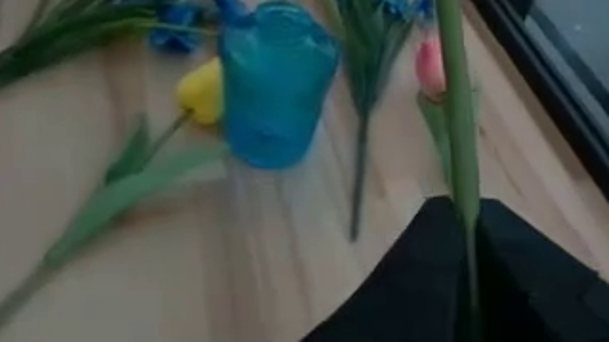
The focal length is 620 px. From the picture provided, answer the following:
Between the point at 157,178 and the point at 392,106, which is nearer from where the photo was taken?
the point at 157,178

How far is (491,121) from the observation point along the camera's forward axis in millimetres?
451

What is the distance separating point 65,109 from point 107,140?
0.125 ft

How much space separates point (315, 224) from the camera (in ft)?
1.233

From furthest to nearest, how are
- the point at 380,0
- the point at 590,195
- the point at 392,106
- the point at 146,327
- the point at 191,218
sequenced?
the point at 380,0
the point at 392,106
the point at 590,195
the point at 191,218
the point at 146,327

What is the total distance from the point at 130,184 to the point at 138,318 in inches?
2.98

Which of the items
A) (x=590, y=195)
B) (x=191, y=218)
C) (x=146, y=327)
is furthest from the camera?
(x=590, y=195)

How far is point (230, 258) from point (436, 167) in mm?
149

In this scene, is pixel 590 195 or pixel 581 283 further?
pixel 590 195

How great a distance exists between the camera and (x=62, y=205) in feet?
1.218

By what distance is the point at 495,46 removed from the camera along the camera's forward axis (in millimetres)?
514

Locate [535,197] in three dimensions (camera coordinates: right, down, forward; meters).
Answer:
(0.156, 0.019, 0.405)

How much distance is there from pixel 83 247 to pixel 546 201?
0.929 ft

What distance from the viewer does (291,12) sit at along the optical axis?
14.14 inches

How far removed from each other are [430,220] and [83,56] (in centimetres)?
40.5

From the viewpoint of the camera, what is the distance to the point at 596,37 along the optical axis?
198.8cm

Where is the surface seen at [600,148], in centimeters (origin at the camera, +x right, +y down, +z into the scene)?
(21.3, -1.5, 42.0)

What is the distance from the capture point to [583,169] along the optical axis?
42.6 cm

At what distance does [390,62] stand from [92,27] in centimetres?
21.3

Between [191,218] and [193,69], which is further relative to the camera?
[193,69]

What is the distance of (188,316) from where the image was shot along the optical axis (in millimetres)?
333

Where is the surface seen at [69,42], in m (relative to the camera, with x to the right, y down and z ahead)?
(-0.156, -0.088, 0.446)

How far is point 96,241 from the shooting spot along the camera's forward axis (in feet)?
1.171
